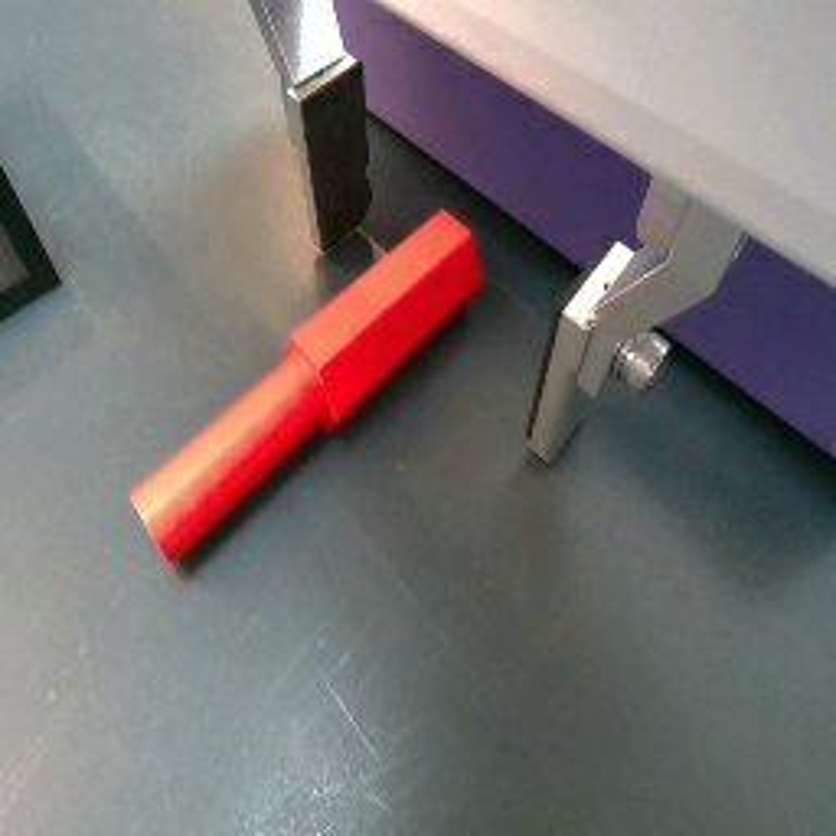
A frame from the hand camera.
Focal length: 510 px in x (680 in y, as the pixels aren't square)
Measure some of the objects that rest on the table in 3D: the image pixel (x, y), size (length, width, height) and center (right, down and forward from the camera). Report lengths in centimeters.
1. red plastic peg: [344, 351]; [9.7, 1.8, 2.0]; [-2.2, -0.7, 13.0] cm

